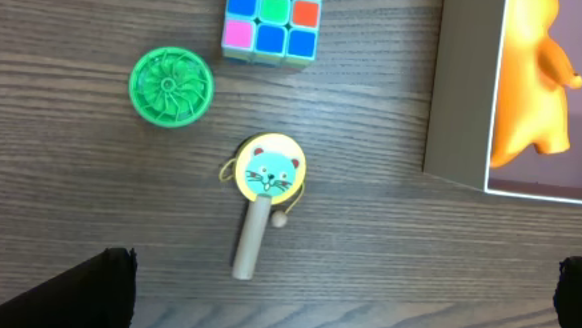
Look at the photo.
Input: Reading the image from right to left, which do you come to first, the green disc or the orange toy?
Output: The orange toy
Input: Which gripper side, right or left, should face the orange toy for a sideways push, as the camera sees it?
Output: Right
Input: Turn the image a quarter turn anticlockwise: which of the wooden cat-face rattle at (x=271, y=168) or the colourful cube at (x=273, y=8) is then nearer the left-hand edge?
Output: The colourful cube
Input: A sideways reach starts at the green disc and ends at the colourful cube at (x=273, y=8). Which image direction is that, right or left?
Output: Right
